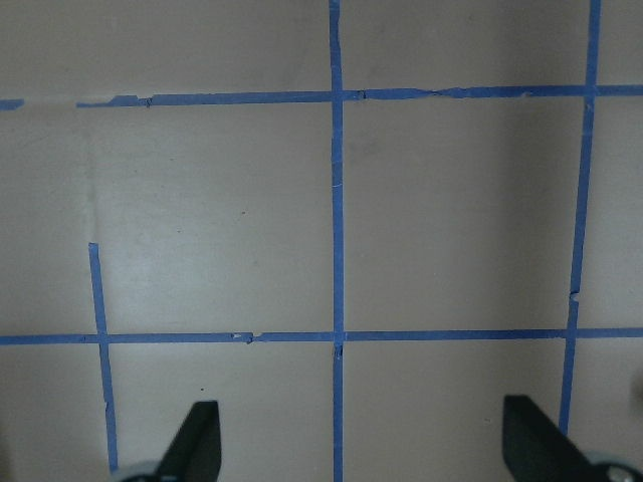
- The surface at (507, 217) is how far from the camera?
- It's roughly 0.458 m from the lens.
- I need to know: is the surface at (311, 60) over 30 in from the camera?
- Nope.
